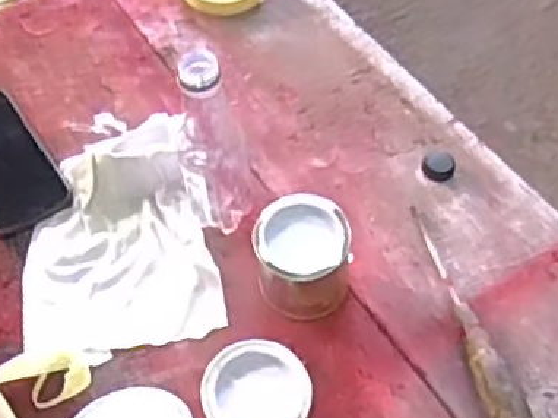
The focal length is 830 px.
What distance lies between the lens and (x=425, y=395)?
2.114ft

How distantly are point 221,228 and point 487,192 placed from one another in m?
0.245

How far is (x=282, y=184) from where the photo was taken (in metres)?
0.753

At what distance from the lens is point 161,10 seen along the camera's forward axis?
88.2cm

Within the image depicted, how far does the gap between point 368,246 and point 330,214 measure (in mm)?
79

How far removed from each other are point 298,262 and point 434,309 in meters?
0.128

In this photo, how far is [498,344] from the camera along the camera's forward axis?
68.4 centimetres

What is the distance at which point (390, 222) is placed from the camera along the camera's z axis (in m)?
0.732

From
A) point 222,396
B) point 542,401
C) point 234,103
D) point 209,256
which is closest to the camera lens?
point 222,396

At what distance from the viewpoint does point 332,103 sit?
0.815m

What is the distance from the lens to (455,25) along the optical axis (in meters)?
1.866

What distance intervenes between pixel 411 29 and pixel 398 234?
1.234m

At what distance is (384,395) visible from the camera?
64.7cm

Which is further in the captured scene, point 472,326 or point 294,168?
point 294,168

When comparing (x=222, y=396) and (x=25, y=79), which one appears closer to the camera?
(x=222, y=396)

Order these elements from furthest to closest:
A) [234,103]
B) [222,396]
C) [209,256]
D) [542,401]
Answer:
1. [234,103]
2. [209,256]
3. [542,401]
4. [222,396]

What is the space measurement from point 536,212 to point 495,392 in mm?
199

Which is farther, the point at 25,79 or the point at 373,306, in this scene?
the point at 25,79

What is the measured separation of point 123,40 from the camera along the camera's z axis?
2.808ft

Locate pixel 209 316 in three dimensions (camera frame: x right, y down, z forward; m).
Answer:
(-0.057, 0.089, 0.685)

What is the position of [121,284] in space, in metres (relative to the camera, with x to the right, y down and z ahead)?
(-0.133, 0.064, 0.697)

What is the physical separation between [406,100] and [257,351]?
0.339 m

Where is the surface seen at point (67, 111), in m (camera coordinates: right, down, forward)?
(-0.208, -0.096, 0.801)
